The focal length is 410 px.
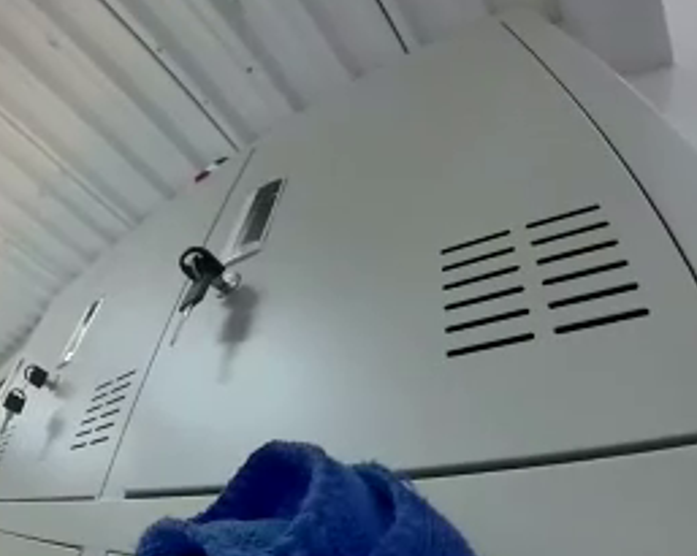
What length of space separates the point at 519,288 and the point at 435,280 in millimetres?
36

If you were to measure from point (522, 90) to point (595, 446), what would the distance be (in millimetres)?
229

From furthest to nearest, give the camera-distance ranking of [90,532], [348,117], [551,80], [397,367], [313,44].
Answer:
[313,44], [348,117], [551,80], [90,532], [397,367]

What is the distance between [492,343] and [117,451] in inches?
8.64

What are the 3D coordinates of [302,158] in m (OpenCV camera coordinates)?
(-0.038, -0.104, 0.363)

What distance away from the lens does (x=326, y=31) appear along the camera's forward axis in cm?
136.9

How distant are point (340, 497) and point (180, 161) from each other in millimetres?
1872

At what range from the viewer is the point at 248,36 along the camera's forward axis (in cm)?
138.6

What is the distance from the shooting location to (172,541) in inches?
2.97

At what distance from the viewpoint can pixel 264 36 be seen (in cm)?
138.6

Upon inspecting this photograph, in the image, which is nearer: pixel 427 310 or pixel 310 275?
pixel 427 310

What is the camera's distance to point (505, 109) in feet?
0.799

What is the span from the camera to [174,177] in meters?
1.770

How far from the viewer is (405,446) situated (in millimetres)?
122

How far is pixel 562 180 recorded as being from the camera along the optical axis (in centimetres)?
17.5

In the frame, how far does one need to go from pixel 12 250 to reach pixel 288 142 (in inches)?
99.37

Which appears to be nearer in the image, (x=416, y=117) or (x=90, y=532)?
(x=90, y=532)

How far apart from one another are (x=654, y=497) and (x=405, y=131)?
0.860 ft

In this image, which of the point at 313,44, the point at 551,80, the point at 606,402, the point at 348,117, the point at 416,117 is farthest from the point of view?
the point at 313,44

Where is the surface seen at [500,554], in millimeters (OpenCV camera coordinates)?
(41, 67, 85)

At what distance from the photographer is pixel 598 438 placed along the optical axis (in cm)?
9.5

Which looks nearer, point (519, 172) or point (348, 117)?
point (519, 172)

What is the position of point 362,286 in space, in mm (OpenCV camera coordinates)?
(6, 4, 193)
